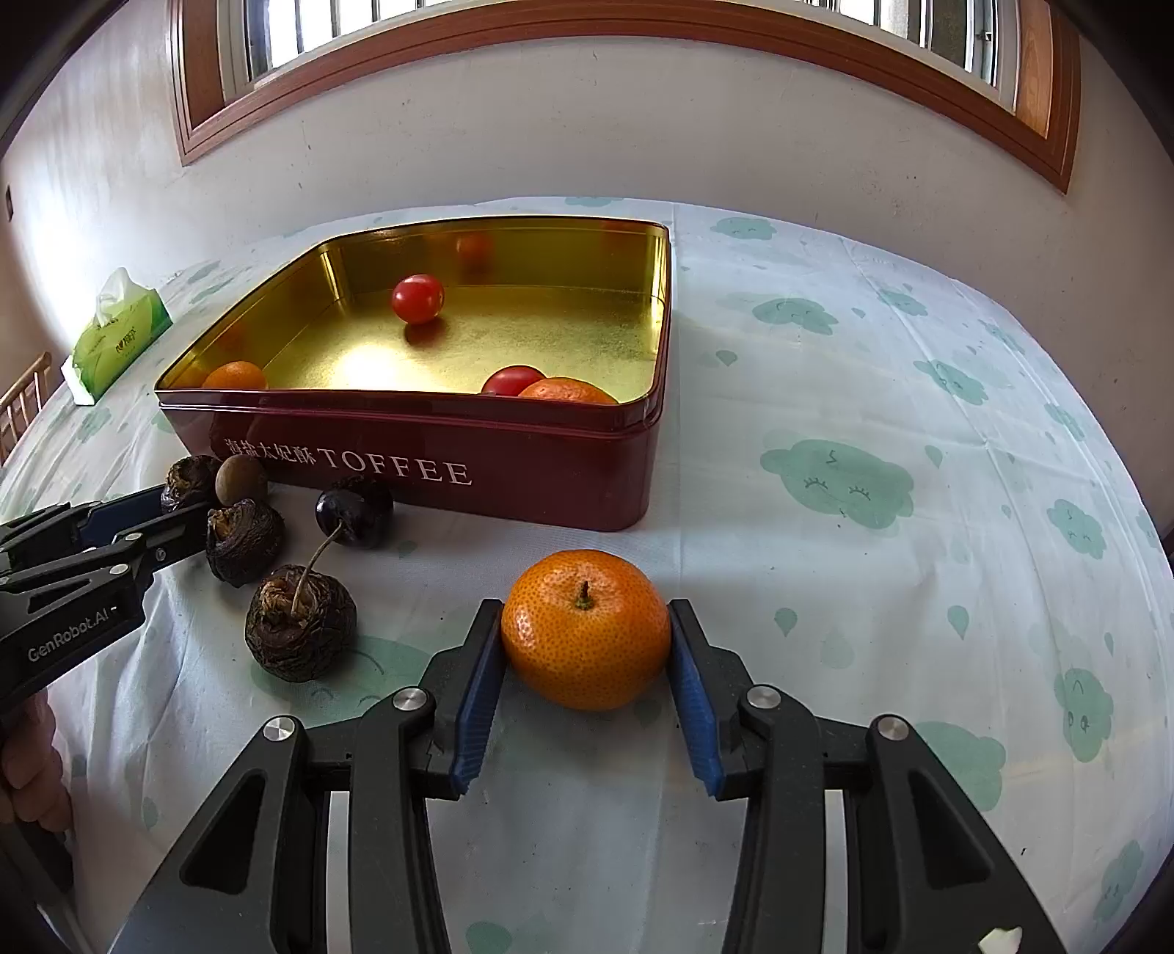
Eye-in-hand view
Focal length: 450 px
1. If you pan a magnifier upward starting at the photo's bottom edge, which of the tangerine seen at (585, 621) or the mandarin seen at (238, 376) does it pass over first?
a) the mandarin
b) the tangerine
b
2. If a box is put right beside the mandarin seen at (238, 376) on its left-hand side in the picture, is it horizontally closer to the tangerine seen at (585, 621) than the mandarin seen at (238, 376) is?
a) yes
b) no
b
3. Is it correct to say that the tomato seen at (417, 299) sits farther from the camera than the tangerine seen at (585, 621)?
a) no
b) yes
b
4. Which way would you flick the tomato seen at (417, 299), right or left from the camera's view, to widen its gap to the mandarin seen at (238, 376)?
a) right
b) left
a
